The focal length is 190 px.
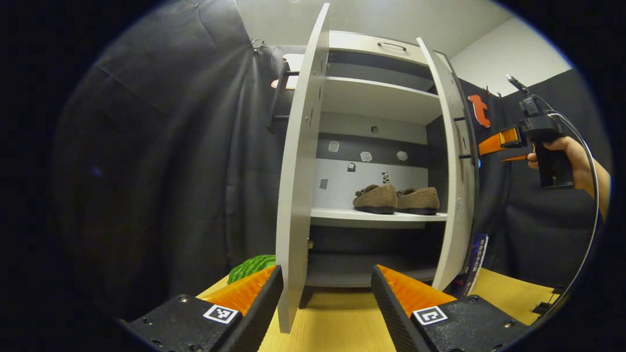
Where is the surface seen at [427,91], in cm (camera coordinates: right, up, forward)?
(52.3, 46.8, 68.8)

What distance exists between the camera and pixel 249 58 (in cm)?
89.0

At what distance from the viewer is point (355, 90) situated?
1.923 ft

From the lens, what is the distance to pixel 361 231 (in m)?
0.69

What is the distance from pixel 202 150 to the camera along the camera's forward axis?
2.156ft

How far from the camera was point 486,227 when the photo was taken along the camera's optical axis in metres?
0.73

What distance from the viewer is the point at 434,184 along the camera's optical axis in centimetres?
66.3

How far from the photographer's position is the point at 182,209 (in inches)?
21.95

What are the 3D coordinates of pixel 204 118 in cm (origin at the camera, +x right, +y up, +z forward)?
(-44.8, 27.2, 65.3)

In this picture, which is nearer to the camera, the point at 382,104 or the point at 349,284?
the point at 349,284

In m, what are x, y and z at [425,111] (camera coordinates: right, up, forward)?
(0.444, 0.306, 0.623)

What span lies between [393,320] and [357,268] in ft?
1.68

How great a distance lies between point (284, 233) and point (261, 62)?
115.4cm

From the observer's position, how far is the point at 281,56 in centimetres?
91.7

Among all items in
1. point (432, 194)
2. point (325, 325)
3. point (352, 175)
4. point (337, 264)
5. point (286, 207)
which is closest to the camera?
point (286, 207)

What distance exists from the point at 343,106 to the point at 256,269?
2.398ft

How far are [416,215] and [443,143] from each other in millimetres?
401

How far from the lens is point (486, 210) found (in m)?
0.75

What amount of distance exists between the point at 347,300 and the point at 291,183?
1.675 feet

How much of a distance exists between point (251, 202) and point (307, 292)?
1.671 feet

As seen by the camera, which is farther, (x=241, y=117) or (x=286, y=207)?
(x=241, y=117)

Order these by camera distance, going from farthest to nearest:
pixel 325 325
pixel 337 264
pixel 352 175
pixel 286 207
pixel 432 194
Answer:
1. pixel 352 175
2. pixel 337 264
3. pixel 432 194
4. pixel 325 325
5. pixel 286 207

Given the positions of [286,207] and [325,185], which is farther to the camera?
[325,185]
